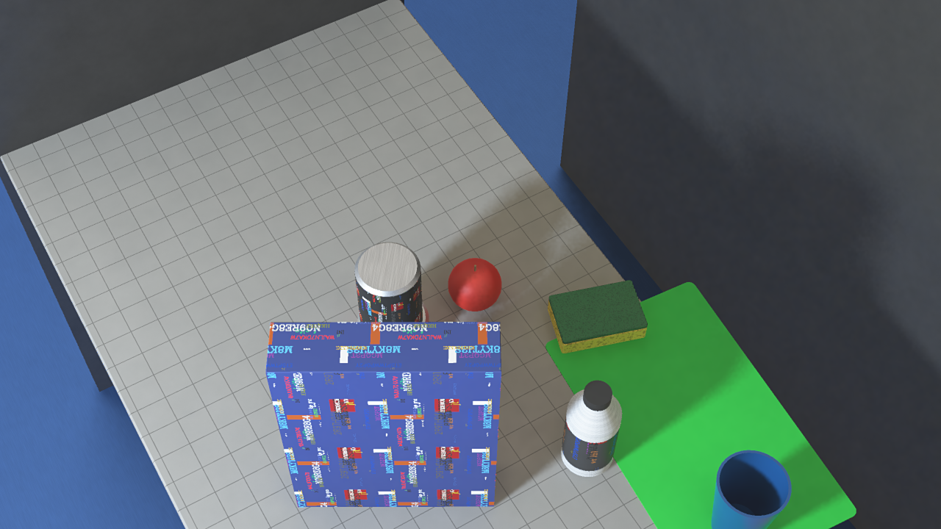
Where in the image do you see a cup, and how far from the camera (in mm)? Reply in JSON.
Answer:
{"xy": [749, 491], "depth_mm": 1406}

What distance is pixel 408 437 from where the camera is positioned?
4.245 feet

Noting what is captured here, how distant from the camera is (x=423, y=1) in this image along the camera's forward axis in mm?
2777

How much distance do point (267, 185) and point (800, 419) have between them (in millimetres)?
969

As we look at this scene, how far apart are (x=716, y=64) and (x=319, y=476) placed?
2.897 ft

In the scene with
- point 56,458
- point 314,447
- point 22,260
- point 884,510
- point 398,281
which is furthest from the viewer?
point 22,260

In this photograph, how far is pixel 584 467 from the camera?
4.703ft

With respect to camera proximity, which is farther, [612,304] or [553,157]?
[553,157]

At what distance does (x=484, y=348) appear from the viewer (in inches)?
47.35

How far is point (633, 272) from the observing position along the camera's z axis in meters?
2.38

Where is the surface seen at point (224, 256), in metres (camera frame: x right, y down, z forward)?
(-0.309, -0.010, 1.623)

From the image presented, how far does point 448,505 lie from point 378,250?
294 mm

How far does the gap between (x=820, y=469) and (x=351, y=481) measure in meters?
0.53

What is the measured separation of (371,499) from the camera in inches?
55.63

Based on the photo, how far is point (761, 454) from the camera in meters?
1.35

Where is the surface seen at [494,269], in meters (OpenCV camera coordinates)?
(0.029, 0.006, 1.554)

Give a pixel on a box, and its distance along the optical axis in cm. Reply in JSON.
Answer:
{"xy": [387, 411], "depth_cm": 125.0}

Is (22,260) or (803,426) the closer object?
(803,426)

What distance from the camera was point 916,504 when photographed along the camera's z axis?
1.90 metres
